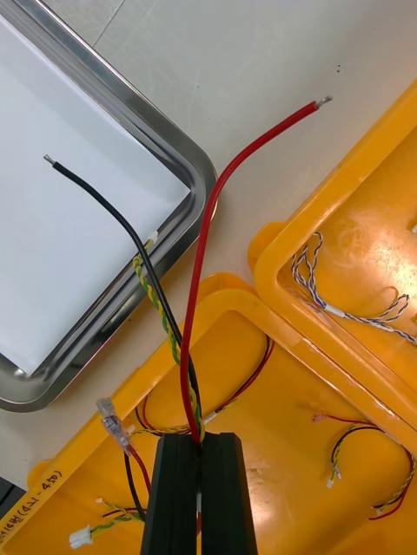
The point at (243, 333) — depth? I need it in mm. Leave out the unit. 296
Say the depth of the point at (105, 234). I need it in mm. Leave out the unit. 267
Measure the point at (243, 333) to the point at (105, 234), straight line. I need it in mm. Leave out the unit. 141
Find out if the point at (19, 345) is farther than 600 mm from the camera no
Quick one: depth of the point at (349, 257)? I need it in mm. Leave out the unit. 281
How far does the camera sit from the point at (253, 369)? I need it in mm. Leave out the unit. 307
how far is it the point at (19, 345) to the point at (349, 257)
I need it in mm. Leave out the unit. 287
